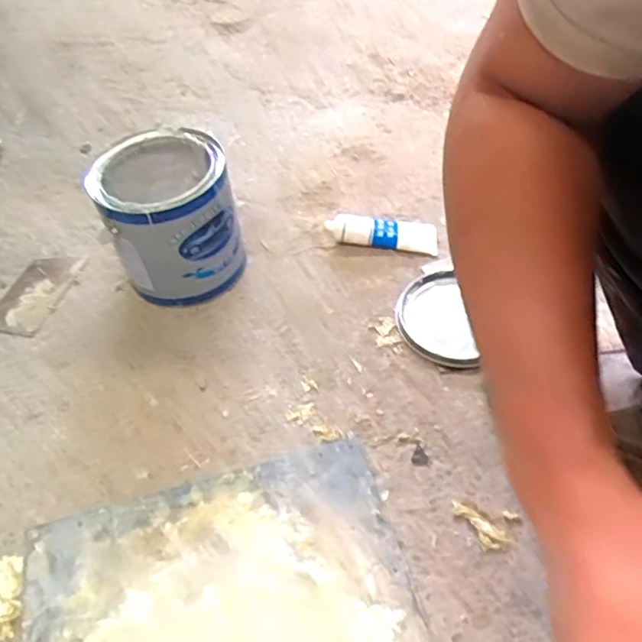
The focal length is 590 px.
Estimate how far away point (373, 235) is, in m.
0.779
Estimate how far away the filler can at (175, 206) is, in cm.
71.5
